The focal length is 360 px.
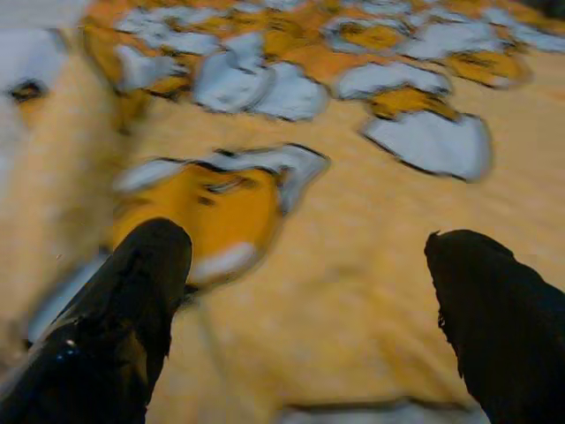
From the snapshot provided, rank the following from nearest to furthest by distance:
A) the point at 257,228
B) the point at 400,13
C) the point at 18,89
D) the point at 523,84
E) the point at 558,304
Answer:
the point at 558,304, the point at 257,228, the point at 18,89, the point at 523,84, the point at 400,13

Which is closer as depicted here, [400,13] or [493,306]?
[493,306]

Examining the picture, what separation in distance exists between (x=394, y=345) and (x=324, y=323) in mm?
44

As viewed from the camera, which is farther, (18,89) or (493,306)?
(18,89)

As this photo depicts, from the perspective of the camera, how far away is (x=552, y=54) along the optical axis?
0.518 meters

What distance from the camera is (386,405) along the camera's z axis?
0.202 meters

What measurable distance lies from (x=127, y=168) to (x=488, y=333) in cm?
27.5

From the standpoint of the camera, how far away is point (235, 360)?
211 millimetres

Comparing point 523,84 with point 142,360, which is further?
point 523,84

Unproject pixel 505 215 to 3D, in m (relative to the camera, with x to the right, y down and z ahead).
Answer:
(0.179, 0.005, 0.283)

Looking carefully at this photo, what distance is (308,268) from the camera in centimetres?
24.8

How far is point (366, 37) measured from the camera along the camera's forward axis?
603 millimetres

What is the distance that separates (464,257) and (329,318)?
15.5 cm

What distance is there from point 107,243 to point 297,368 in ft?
0.476

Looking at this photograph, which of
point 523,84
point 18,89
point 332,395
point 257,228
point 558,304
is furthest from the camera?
point 523,84

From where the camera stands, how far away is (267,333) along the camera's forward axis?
0.220m

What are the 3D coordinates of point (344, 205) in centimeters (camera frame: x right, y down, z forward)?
(5.1, -0.3, 29.1)

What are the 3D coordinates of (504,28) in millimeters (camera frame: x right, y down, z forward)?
(388, -314, 618)

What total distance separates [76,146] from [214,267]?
13.3 centimetres

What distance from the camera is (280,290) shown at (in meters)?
0.236

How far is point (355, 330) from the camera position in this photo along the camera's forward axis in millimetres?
226

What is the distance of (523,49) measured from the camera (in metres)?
0.538

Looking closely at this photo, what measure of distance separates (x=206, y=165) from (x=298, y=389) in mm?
190
